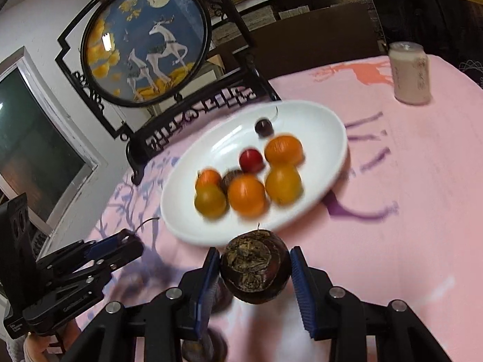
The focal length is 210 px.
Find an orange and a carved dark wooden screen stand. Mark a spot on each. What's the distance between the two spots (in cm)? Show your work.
Orange: pixel (246, 192), depth: about 20.1 cm
Carved dark wooden screen stand: pixel (244, 84), depth: about 41.7 cm
Offset across the image: about 24.4 cm
Depth offset = 41.7 - 20.1 = 21.6 cm
Total distance = sqrt(offset across the image^2 + depth offset^2) = sqrt(24.4^2 + 21.6^2) = 32.6 cm
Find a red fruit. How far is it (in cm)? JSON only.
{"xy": [250, 160], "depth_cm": 25.3}
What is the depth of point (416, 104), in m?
0.227
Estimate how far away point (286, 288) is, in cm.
16.6
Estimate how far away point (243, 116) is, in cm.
34.6
